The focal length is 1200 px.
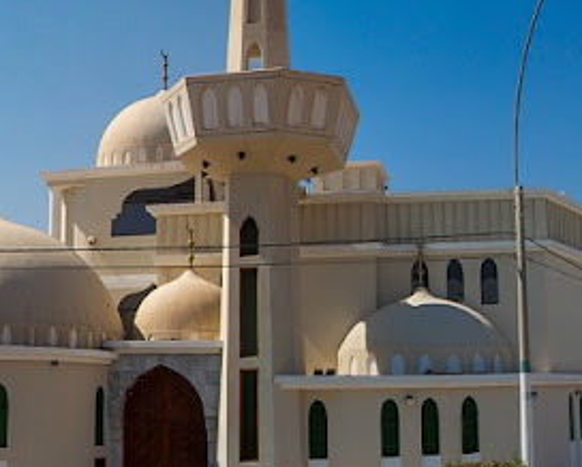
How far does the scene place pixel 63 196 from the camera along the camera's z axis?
31.6 meters

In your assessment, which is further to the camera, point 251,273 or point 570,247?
point 570,247

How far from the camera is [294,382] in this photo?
71.2ft

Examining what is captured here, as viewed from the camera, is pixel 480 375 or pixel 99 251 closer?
pixel 480 375

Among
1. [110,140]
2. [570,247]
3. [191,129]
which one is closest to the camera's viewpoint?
[191,129]

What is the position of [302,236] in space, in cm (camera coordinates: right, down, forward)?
(23, 6, 2566)

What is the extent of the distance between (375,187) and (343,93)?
19.0 ft

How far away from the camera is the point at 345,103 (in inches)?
884

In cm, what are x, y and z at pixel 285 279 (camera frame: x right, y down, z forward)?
(-11, 84, 2235)

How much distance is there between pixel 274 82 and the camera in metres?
21.4

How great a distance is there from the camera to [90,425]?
22.1 meters

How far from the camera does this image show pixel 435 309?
76.4ft

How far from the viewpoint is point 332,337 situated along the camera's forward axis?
998 inches

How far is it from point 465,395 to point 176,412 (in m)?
5.26

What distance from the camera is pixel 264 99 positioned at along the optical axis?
21413 millimetres

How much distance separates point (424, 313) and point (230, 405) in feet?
13.6

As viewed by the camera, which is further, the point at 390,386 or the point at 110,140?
the point at 110,140

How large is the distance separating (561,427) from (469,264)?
3.61 meters

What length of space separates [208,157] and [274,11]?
3.12 m

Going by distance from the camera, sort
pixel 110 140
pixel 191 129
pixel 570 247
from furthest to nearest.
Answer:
pixel 110 140, pixel 570 247, pixel 191 129

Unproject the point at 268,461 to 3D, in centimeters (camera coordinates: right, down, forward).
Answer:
(-42, 400, 2157)

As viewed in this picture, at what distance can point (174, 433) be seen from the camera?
74.4ft

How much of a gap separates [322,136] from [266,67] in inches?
72.1
